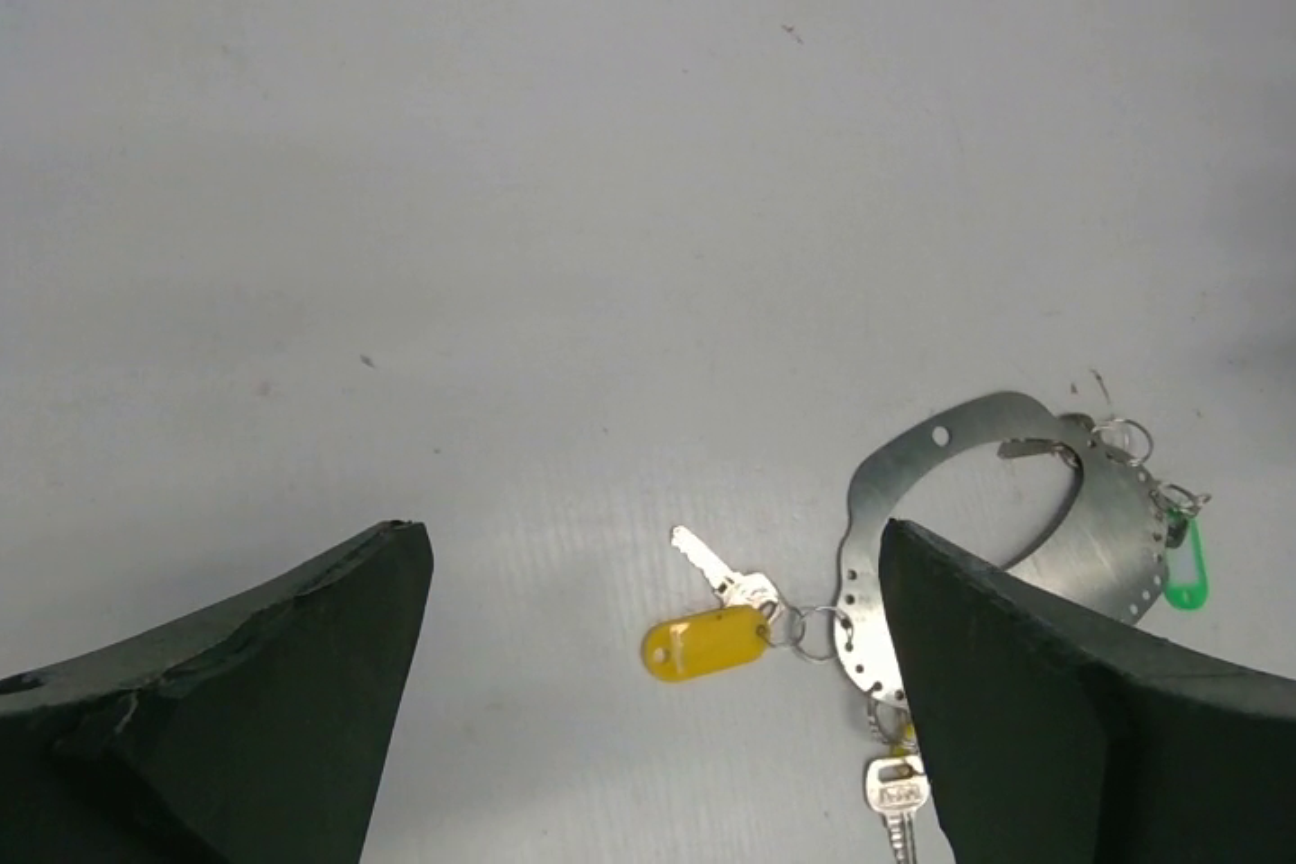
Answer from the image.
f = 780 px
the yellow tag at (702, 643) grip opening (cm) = 2.2
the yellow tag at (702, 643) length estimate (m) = 0.048
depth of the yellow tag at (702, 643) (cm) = 28.8
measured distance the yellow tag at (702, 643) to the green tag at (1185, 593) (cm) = 22.6
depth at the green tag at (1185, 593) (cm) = 34.5
